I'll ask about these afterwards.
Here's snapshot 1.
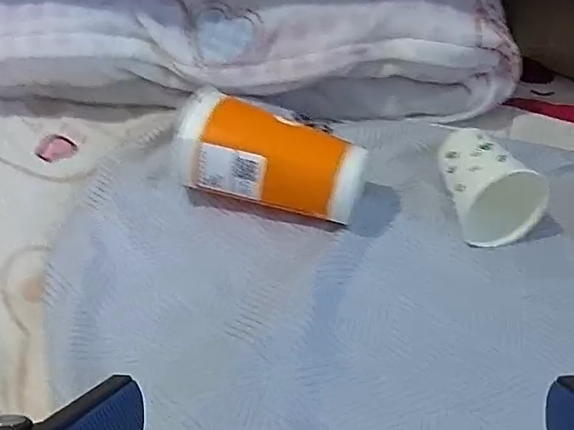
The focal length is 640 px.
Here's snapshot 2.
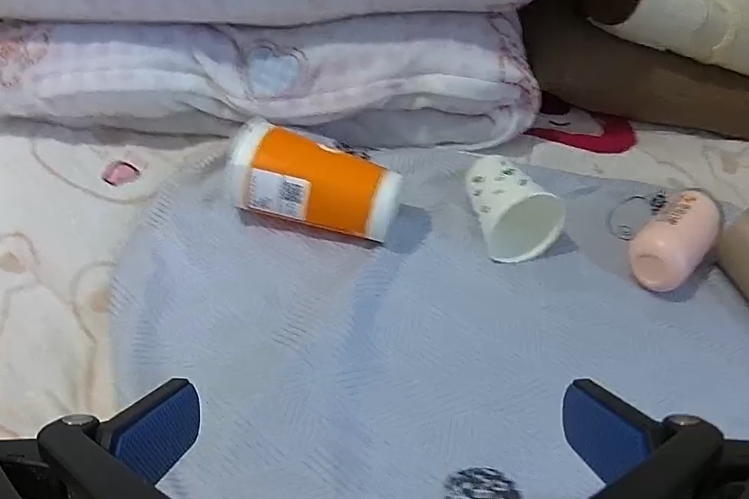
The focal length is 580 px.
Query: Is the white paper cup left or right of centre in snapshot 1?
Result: right
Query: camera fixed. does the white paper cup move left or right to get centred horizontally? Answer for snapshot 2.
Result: left
